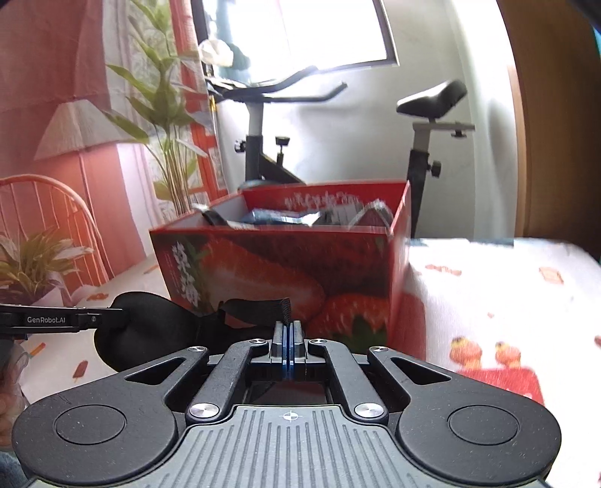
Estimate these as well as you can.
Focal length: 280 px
Operator: Between the spot at (427, 68) and the spot at (136, 439), which is nearer the lens?
Robot: the spot at (136, 439)
Operator: Estimate the distance that separates the spot at (427, 68) and the spot at (424, 44).
Robot: ~11.0 centimetres
Operator: Depth of the spot at (516, 318) from the viewer?
Robot: ~24.0 centimetres
Operator: How far off is the spot at (183, 275) from whoever took this picture?
Robot: ~34.0 centimetres
Operator: the spot at (193, 134) further than 50 centimetres from cam
(Y/N)
Robot: Y
Operator: How far would I have to move to get from the spot at (136, 439) to the spot at (193, 134) in a straight line?
Robot: ~89.6 centimetres
Operator: closer to camera: the spot at (424, 44) or the spot at (168, 307)?
Robot: the spot at (168, 307)
